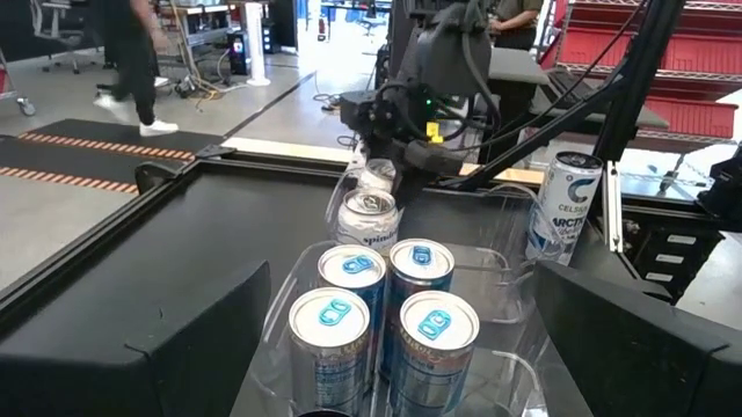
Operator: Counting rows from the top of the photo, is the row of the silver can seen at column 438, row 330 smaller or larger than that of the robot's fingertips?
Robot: larger
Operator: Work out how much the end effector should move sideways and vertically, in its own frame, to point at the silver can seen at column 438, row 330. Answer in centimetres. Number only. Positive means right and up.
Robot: [+3.1, -9.8]
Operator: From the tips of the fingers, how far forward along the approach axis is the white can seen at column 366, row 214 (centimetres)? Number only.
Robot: 26.8
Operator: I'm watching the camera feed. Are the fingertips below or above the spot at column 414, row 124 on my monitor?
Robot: below
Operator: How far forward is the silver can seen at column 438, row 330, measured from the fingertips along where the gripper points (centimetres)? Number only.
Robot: 10.4
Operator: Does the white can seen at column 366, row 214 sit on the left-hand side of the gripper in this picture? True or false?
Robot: true
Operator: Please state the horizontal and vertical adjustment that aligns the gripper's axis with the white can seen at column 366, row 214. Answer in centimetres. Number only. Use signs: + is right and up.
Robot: [-1.8, -7.9]
